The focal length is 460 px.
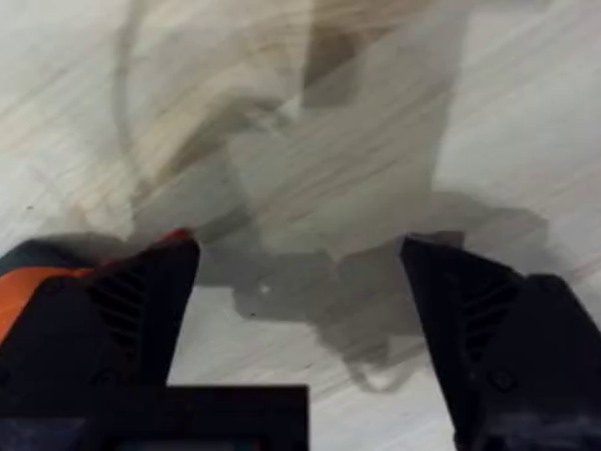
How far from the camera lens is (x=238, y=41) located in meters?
0.179

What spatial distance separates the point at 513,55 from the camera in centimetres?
17.1

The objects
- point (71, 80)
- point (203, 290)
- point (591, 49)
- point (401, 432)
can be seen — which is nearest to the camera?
point (591, 49)

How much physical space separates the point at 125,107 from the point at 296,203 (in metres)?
0.083

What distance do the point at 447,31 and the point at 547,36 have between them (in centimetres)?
3.6

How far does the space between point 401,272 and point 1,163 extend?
0.618 feet

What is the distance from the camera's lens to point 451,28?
0.170 meters

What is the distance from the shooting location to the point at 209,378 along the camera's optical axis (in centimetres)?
24.3

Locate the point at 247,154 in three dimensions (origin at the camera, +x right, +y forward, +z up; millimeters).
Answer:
(-23, 195, 30)

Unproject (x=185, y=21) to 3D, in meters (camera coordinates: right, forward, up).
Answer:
(-0.045, 0.178, 0.080)

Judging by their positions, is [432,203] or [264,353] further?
[264,353]

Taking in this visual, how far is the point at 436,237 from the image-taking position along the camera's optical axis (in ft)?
0.662

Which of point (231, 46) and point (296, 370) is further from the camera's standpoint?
point (296, 370)

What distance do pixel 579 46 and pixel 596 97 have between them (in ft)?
0.068

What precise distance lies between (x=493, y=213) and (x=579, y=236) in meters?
0.038

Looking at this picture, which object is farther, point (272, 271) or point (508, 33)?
point (272, 271)

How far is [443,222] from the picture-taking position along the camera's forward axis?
0.652ft

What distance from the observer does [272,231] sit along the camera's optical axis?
0.682 ft

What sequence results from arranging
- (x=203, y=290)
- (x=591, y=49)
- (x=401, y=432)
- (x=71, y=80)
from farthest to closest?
(x=401, y=432) → (x=203, y=290) → (x=71, y=80) → (x=591, y=49)

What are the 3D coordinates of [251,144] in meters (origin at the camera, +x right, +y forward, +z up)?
(-0.021, 0.194, 0.034)

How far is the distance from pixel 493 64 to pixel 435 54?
0.023 m

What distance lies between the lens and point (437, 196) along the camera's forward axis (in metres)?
0.195

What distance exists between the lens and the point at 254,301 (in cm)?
22.2
